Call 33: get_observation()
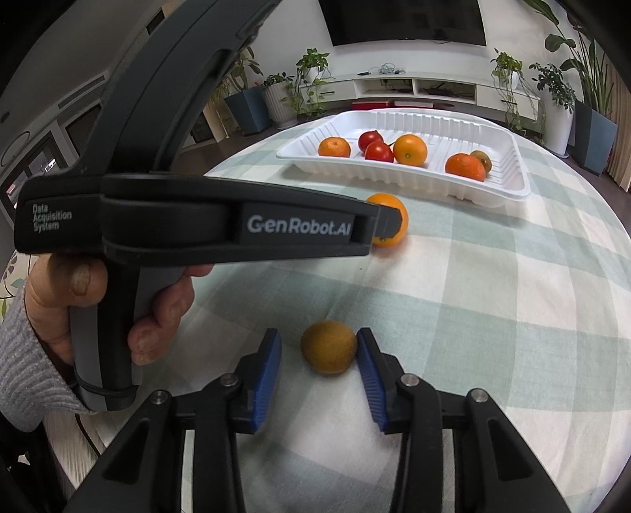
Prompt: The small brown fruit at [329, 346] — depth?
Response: The estimated depth of the small brown fruit at [329, 346] from the camera is 106mm.

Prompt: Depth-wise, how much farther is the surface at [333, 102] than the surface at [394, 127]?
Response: The depth of the surface at [333, 102] minus the depth of the surface at [394, 127] comes out to 1543mm.

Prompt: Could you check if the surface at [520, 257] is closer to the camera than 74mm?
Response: No

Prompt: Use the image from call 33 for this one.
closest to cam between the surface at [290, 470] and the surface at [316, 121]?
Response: Depth-wise, of the surface at [290, 470] and the surface at [316, 121], the nearer is the surface at [290, 470].

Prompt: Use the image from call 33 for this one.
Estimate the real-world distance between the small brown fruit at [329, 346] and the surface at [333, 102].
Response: The distance of the small brown fruit at [329, 346] from the surface at [333, 102] is about 2411mm.

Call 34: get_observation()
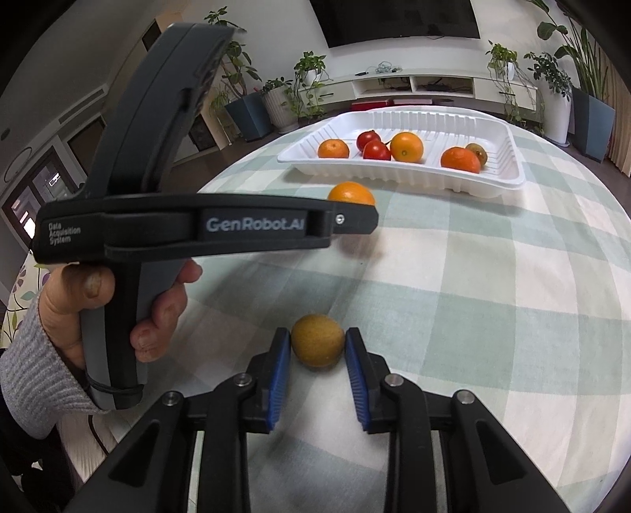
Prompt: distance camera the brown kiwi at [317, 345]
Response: In this image, the depth of the brown kiwi at [317, 345] is roughly 114mm.

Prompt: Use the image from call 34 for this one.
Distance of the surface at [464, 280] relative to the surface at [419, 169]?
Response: The distance separating the surface at [419, 169] and the surface at [464, 280] is roughly 105mm.

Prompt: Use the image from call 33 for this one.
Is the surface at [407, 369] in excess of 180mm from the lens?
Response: No

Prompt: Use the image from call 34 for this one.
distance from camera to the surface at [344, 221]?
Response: By my estimate, the surface at [344, 221] is 123mm from the camera.

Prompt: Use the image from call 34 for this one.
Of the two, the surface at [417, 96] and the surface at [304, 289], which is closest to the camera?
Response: Out of the surface at [417, 96] and the surface at [304, 289], closest to the camera is the surface at [304, 289].

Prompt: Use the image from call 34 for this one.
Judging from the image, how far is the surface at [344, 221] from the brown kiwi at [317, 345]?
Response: distance from the surface at [344, 221] to the brown kiwi at [317, 345] is roughly 65mm

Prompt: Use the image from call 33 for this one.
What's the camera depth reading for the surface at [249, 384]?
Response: Relative to the camera, the surface at [249, 384] sits at a depth of 78mm.

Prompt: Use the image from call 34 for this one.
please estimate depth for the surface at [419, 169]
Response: From where the picture was taken, the surface at [419, 169] is about 179mm away.

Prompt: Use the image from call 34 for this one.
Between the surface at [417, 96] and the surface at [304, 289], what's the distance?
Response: The straight-line distance between the surface at [417, 96] and the surface at [304, 289] is 2189mm.

